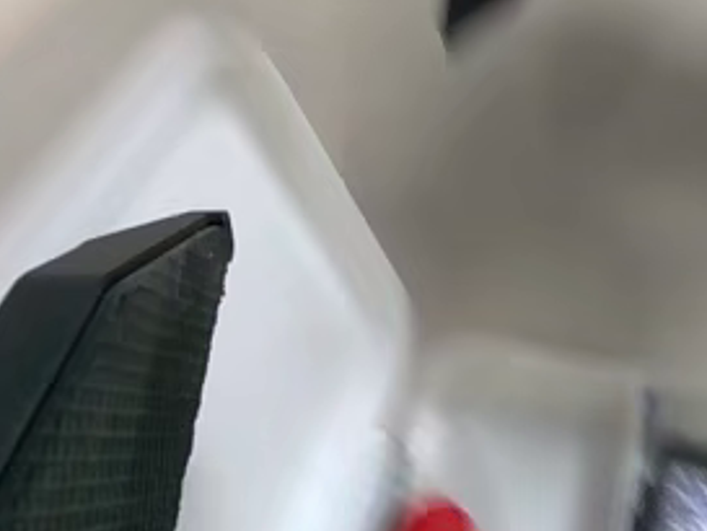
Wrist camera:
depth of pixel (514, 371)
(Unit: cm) Around 25.4 centimeters.
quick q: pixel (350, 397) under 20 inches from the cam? Yes
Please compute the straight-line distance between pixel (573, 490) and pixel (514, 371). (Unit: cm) Estimated: 3.5 centimeters.
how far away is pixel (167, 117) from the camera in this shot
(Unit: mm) Looks like 181 millimeters.
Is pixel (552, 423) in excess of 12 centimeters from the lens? Yes
